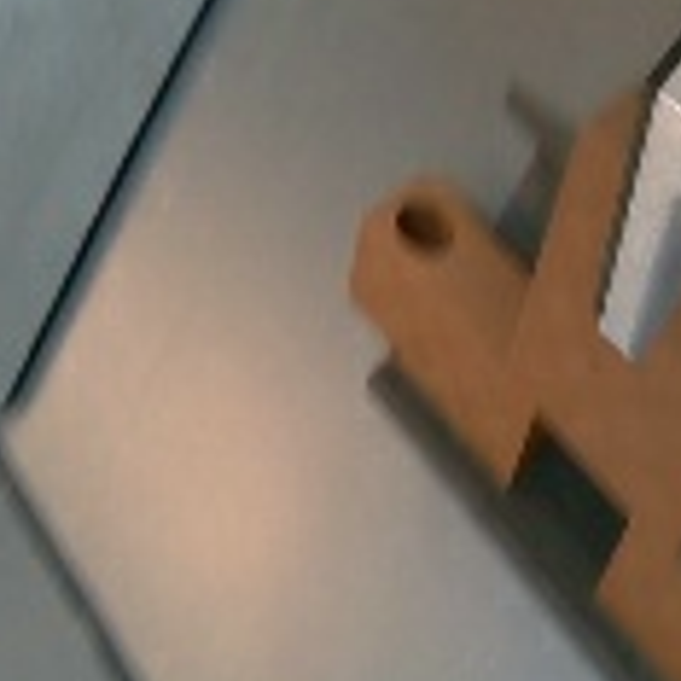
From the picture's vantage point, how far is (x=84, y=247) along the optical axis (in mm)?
406

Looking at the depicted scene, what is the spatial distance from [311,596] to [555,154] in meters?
0.156

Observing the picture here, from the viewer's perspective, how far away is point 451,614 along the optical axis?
315 mm

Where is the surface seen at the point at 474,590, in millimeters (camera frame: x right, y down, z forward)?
(46, 64, 312)

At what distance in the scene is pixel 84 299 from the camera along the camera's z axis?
0.403m

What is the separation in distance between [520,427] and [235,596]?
0.470 feet

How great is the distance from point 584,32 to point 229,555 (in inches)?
7.80

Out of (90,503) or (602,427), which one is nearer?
(602,427)

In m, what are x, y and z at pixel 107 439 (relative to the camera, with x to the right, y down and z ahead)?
(-0.098, 0.031, 0.392)

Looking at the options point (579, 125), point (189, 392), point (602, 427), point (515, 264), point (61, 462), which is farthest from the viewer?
point (61, 462)

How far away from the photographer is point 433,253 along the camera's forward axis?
0.281 metres

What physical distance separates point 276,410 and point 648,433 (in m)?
0.163

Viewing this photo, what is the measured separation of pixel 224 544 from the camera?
0.361 meters

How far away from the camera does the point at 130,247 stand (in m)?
0.392

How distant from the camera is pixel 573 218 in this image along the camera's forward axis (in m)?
0.221

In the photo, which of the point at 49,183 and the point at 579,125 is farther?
the point at 49,183

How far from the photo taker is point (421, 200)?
293mm

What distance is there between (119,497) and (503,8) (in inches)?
8.48

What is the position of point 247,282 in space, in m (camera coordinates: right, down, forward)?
(-0.037, -0.018, 0.363)

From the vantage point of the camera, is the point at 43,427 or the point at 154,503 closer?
the point at 154,503

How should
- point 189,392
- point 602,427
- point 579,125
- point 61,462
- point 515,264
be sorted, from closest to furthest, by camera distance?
point 602,427 → point 515,264 → point 579,125 → point 189,392 → point 61,462

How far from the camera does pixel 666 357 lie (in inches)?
8.42

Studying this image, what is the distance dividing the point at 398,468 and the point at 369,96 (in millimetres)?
105
